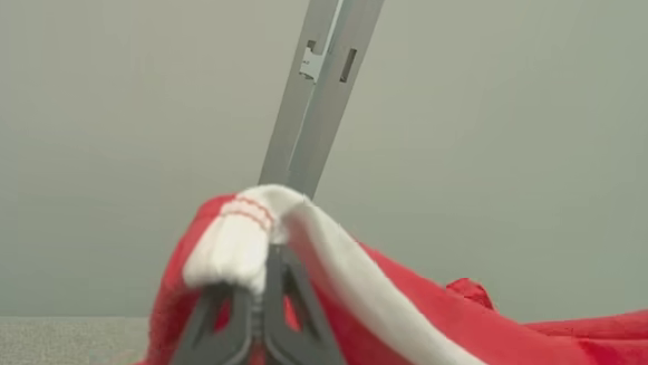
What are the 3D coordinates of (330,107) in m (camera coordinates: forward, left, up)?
(0.606, -0.006, 0.080)

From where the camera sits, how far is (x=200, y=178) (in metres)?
0.573

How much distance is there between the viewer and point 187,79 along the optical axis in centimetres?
52.4

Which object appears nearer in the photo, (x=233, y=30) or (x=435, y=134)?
(x=233, y=30)

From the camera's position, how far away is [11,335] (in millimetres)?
272

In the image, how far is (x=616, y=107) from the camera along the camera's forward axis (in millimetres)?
748

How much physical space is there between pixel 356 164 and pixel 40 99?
1.146 feet

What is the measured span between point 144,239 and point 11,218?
139 millimetres

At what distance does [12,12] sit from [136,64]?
112 millimetres

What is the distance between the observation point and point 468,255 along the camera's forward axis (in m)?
0.780

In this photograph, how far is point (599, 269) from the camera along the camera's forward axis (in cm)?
88.7

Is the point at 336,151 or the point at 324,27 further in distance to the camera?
the point at 336,151

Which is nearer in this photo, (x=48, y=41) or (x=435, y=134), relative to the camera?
(x=48, y=41)

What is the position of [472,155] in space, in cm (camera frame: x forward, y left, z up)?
(70.5, -17.6, 3.1)

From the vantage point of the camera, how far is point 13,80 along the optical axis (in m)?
0.458

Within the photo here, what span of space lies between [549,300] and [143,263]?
623 mm

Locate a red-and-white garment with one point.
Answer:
(465,341)

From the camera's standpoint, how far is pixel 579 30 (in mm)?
675
